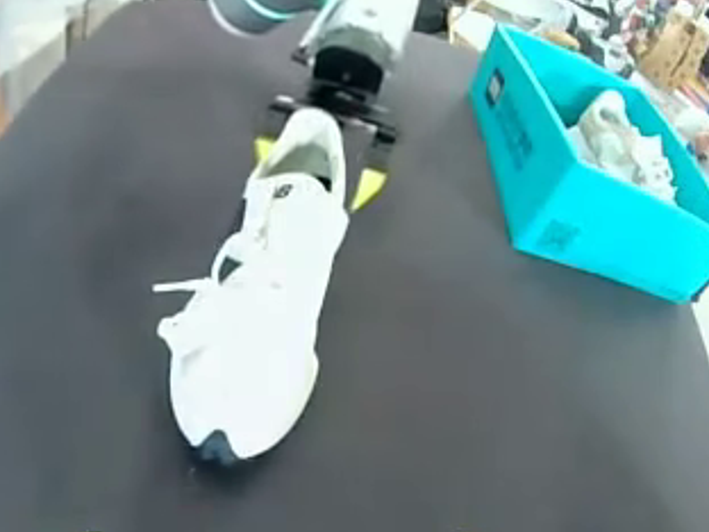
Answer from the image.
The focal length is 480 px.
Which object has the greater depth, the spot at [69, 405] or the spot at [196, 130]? The spot at [196, 130]
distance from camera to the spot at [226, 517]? 28.7 centimeters
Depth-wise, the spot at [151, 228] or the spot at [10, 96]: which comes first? The spot at [151, 228]
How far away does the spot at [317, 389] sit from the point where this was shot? 36.6 centimeters
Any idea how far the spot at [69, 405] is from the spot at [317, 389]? 19.7 centimeters
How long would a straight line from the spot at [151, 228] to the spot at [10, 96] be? 76.1 centimeters
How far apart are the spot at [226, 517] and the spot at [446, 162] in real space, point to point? 48.8 centimeters
